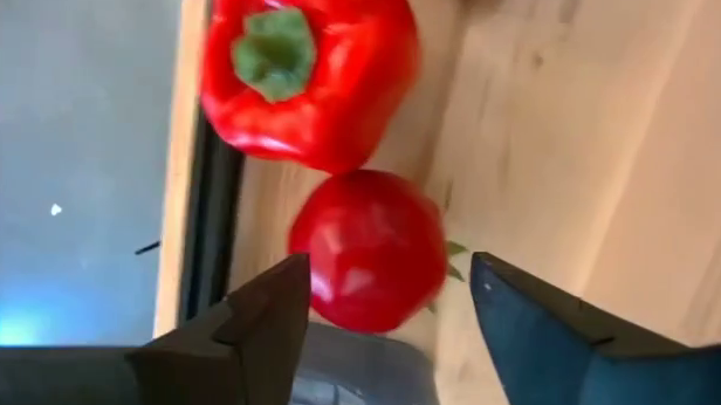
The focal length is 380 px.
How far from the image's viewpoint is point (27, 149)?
48.60 inches

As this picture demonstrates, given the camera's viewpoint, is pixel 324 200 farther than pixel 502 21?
No

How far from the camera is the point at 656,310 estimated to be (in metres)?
0.178

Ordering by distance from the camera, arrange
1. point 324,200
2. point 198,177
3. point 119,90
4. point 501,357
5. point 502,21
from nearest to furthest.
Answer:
point 501,357
point 324,200
point 502,21
point 198,177
point 119,90

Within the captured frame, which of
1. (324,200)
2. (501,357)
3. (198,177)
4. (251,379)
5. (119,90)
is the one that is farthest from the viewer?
(119,90)

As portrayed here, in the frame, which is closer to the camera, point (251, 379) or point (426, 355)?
point (251, 379)

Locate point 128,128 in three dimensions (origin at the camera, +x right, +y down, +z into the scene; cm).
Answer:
(-70.4, -22.5, 114.4)

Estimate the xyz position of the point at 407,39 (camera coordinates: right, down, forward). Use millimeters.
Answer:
(14, -50, 115)

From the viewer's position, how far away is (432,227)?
0.459 feet

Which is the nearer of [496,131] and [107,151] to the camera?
[496,131]

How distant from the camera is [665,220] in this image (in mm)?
169

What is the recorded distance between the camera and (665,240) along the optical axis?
17.1 cm

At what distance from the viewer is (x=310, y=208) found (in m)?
0.140

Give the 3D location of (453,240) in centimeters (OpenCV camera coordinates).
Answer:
(4.6, 1.9, 18.8)

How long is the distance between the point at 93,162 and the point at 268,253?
1282 mm

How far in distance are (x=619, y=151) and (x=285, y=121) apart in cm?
14.6

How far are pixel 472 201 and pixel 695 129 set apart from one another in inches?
3.79

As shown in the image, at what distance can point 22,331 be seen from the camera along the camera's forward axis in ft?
4.727

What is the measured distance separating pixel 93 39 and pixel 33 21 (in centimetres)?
20.2

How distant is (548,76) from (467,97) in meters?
0.035

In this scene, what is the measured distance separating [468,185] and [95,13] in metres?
1.327

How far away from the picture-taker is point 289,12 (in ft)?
0.348

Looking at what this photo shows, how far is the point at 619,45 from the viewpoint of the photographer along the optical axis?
157 millimetres
